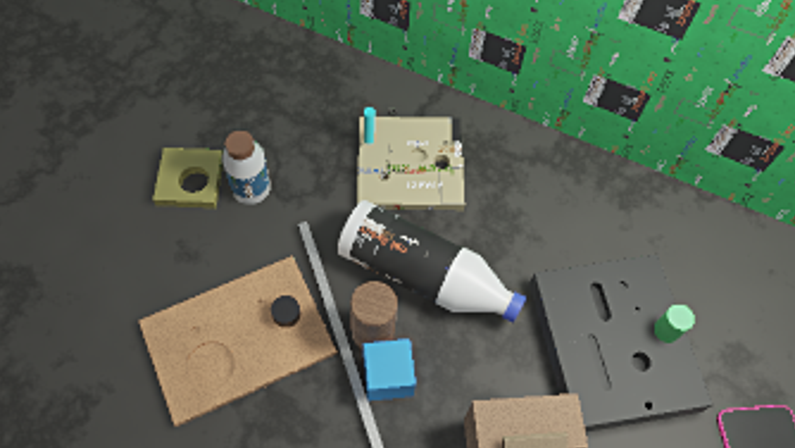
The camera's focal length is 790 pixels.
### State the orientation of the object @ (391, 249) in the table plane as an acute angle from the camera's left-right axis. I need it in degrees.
~28 degrees

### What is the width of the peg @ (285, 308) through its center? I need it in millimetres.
~31 mm

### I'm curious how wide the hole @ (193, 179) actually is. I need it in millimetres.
~35 mm

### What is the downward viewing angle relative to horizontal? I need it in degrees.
~64 degrees

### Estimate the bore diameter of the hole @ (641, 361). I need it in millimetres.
~20 mm

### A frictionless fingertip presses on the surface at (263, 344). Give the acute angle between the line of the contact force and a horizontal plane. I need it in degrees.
~90 degrees

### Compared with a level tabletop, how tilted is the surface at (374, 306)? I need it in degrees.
~0 degrees

